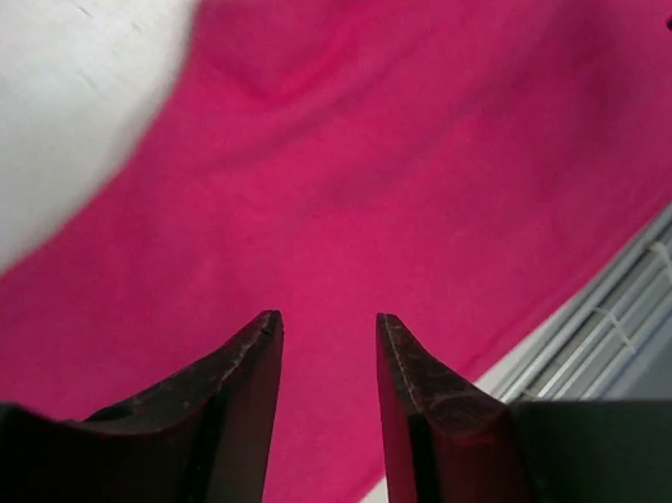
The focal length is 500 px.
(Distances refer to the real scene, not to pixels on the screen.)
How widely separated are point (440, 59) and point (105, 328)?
0.687 feet

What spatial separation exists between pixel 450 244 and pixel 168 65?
177 millimetres

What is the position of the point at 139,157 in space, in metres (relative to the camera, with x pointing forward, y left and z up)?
(0.212, 0.082, 0.039)

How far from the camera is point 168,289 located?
22.5cm

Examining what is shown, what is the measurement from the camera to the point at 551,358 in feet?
1.265

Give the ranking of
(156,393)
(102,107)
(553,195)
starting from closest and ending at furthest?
(156,393)
(102,107)
(553,195)

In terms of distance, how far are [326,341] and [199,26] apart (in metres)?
0.164

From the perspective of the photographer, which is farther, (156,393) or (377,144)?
(377,144)

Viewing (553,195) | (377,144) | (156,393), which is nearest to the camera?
(156,393)

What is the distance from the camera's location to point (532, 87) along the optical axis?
297mm

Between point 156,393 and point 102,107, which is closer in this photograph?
point 156,393

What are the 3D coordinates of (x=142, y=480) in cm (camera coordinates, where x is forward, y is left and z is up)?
(5.4, 2.1, -2.5)

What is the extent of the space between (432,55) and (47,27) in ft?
0.568

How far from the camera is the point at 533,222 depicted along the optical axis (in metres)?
0.321

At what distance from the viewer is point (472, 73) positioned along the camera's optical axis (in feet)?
0.896

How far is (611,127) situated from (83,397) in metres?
0.355

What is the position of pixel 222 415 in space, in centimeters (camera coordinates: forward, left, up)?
(8.4, 1.9, -2.8)

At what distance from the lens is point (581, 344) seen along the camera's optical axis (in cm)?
39.9

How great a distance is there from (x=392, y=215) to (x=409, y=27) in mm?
94

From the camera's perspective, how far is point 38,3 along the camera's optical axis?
0.192 metres

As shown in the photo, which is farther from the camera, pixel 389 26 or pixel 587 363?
pixel 587 363

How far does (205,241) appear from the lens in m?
0.228

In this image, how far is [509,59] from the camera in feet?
0.928
